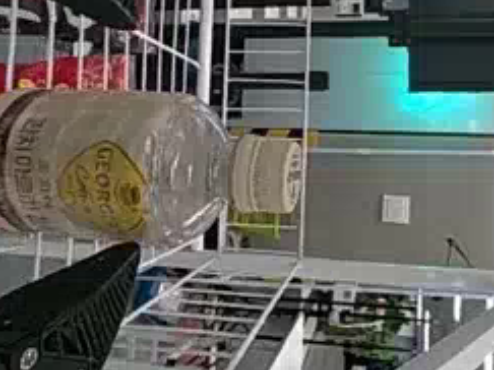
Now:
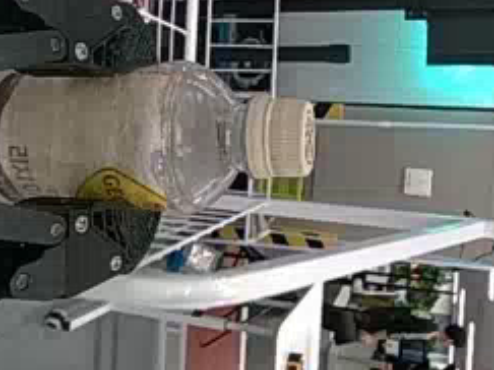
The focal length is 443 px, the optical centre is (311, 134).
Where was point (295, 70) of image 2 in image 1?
[267, 96]
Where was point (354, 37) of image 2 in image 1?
[333, 64]
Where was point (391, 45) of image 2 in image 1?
[371, 72]
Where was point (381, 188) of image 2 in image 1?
[359, 215]
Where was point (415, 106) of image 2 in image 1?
[391, 132]
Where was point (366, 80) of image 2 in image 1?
[341, 106]
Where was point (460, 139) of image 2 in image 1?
[436, 164]
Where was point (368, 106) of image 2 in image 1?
[344, 133]
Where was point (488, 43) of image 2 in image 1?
[471, 70]
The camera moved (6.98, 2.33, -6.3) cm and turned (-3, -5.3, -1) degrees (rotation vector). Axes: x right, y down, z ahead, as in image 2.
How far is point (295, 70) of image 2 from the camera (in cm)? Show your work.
Match in image 1: (267, 96)
Lens distortion: small
Without the rotation = (267, 96) rotated by (3, 5.3, 1) degrees = (309, 72)
Parallax in x = 309 - 295 = 14 px
Pixels from centre = 309 - 311 = -2 px
Depth = (focal length · move right - pixels from centre · move ahead) / parallax = (443 · 6.98 - (-2) · (-6.3)) / 14 = (3092.14 - 12.6) / 14 = 3079.54 / 14 = 220.0 cm
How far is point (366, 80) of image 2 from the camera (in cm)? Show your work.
Match in image 1: (341, 106)
Lens distortion: small
Without the rotation = (341, 106) rotated by (3, 5.3, 1) degrees = (383, 83)
Parallax in x = 383 - 366 = 17 px
Pixels from centre = 383 - 311 = 72 px
Depth = (focal length · move right - pixels from centre · move ahead) / parallax = (443 · 6.98 - 72 · (-6.3)) / 17 = (3092.14 - (-453.6)) / 17 = 3545.74 / 17 = 208.6 cm
